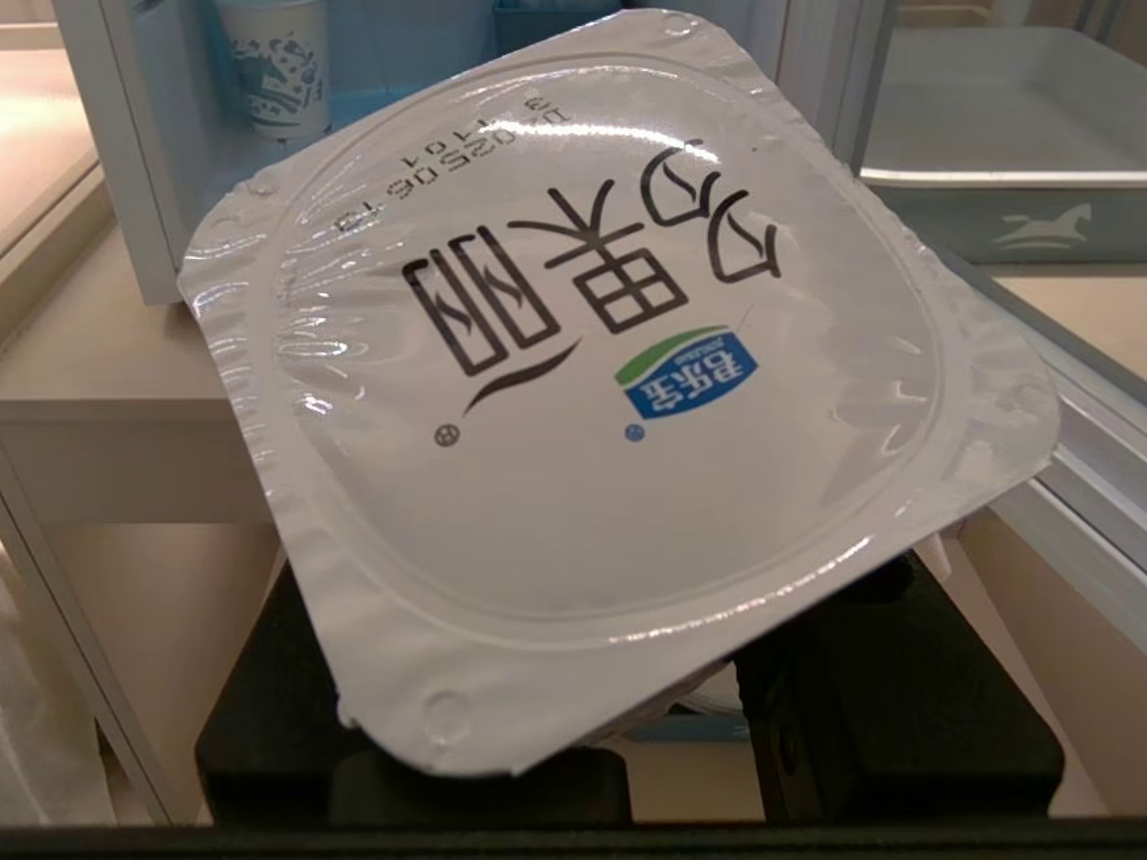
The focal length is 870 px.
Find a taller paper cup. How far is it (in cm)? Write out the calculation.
Position in the image: (270, 9)
Endpoints: (234, 59), (327, 58)
Apparent size = √((327 − 234)² + (59 − 58)²) = 93 px
Real size ≈ 5.8 cm
Distance = focal length × real size / apparent size = 870 × 5.8 / 93 = 54.3 cm
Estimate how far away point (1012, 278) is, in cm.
52.8
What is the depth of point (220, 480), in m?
0.482
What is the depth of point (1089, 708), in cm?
77.7
